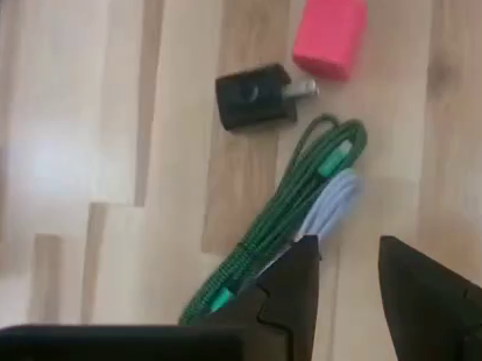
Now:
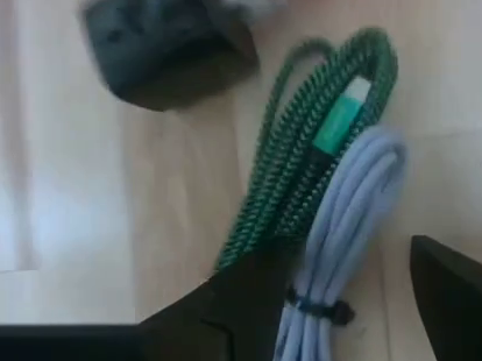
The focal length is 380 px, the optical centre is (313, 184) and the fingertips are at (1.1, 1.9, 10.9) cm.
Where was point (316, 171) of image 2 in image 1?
[316, 183]
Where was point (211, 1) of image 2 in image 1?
[282, 94]
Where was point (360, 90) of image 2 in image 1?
[346, 147]
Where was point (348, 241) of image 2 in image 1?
[324, 223]
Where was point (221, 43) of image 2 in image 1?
[282, 115]
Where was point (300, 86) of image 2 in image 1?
[316, 139]
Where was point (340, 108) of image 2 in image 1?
[334, 155]
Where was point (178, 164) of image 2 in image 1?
[242, 164]
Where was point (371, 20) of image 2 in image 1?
[360, 110]
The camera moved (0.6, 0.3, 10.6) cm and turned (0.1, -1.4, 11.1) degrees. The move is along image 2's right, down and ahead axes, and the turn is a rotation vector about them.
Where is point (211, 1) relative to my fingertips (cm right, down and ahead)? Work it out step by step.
Match in image 1: (282, 94)
Lens distortion: small
Corrected for the turn = (282, 94) rotated by (-0.1, 1.4, -11.1) degrees = (275, 102)
Shift in y = 102 − 1 = 101 px
Pixels from centre = 102 − 184 = -82 px
Depth = (focal length × move down − pixels from centre × move ahead) ÷ shift = (380 × 0.3 − (-82) × 10.6) ÷ 101 = (114 − (-869.2)) ÷ 101 = 983.2 ÷ 101 = 9.7 cm
Right of the camera = (x − centre x) × depth ÷ focal length = (211 − 313) × 9.7 ÷ 380 = -2.6 cm
Down from the camera = (y − centre y) × depth ÷ focal length = (1 − 184) × 9.7 ÷ 380 = -4.7 cm
From the fingertips = (right, down, depth) − fingertips = (-2.6, -4.7, 9.7) − (1.1, 1.9, 10.9) = (-3.7, -6.6, -1.2) cm
Between the fingers? no
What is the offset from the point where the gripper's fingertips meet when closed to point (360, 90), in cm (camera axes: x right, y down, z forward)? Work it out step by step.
Match in image 1: (346, 147)
Lens distortion: small
Corrected for the turn = (346, 147) rotated by (-0.1, 1.4, -11.1) degrees = (348, 141)
Shift in y = 141 − 90 = 51 px
Pixels from centre = 141 − 184 = -43 px
Depth = (focal length × move down − pixels from centre × move ahead) ÷ shift = (380 × 0.3 − (-43) × 10.6) ÷ 51 = (114 − (-455.8)) ÷ 51 = 569.8 ÷ 51 = 11.2 cm
Right of the camera = (x − centre x) × depth ÷ focal length = (360 − 313) × 11.2 ÷ 380 = 1.4 cm
Down from the camera = (y − centre y) × depth ÷ focal length = (90 − 184) × 11.2 ÷ 380 = -2.8 cm
From the fingertips = (right, down, depth) − fingertips = (1.4, -2.8, 11.2) − (1.1, 1.9, 10.9) = (0.3, -4.7, 0.3) cm
Between the fingers? no
